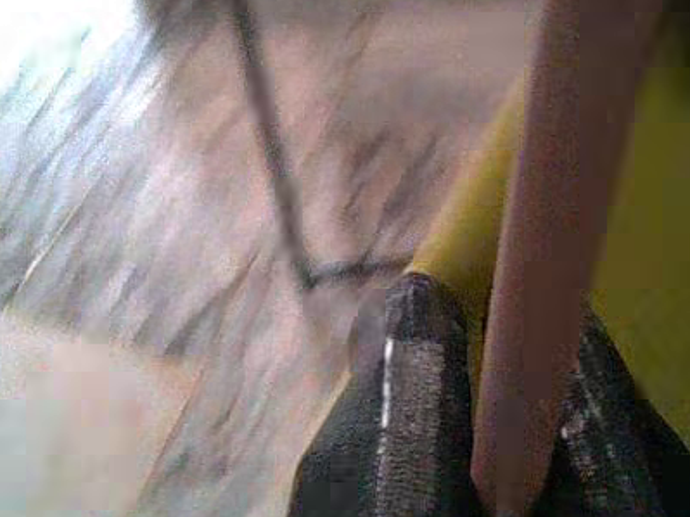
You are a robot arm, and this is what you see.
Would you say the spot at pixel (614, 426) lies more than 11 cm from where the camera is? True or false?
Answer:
false
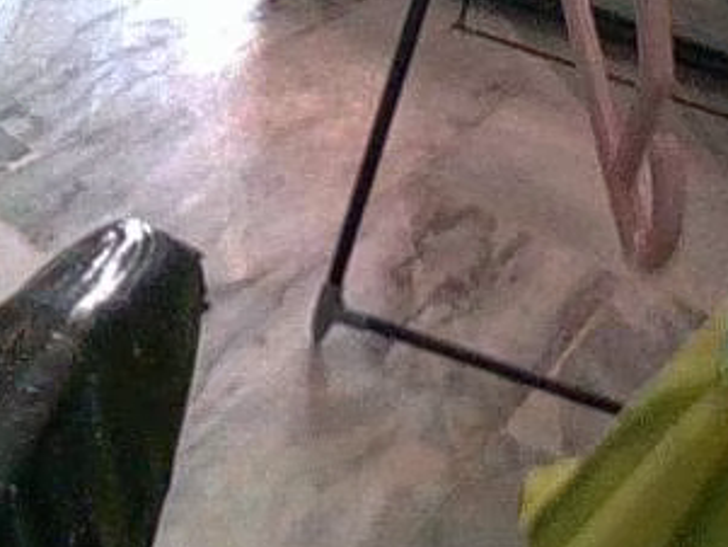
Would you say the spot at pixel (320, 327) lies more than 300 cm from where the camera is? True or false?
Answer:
false
